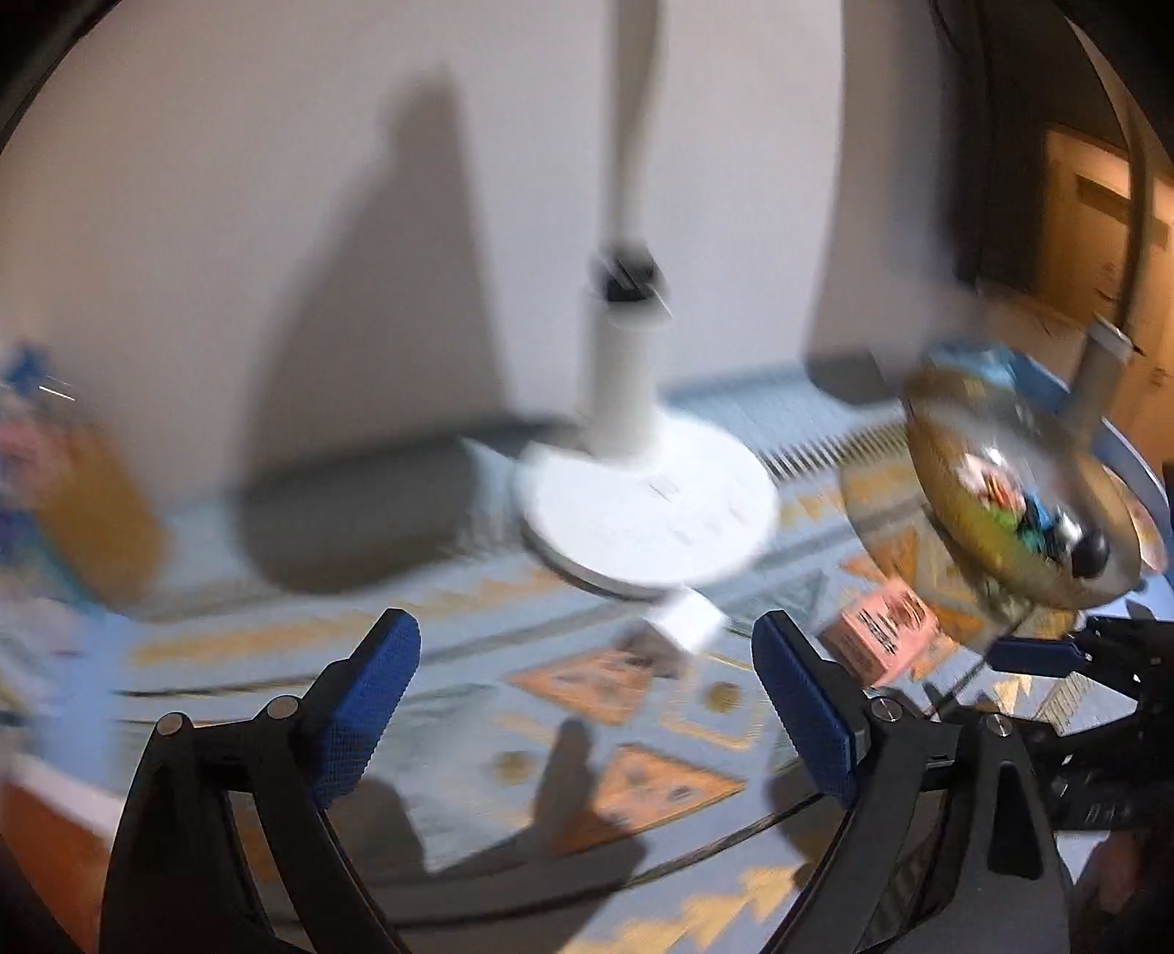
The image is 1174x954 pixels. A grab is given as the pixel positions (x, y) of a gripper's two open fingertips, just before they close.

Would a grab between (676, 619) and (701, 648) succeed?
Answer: No

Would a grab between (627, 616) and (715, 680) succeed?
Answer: Yes

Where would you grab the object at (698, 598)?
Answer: [[625, 661], [721, 608]]

